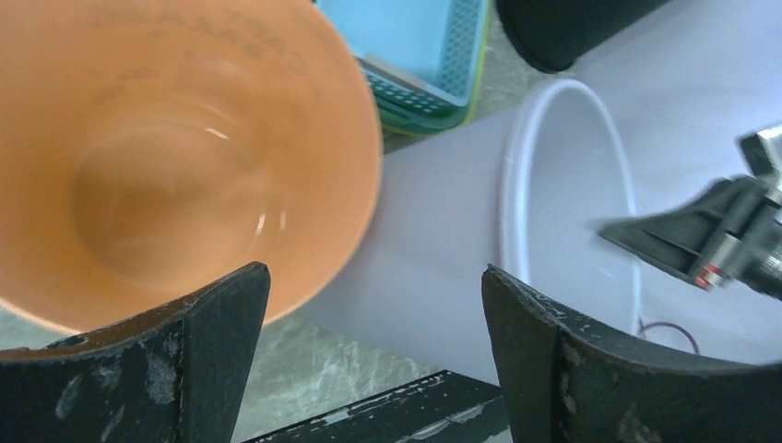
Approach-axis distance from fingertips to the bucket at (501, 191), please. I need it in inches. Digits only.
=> 2.9
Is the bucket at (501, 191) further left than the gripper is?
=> no
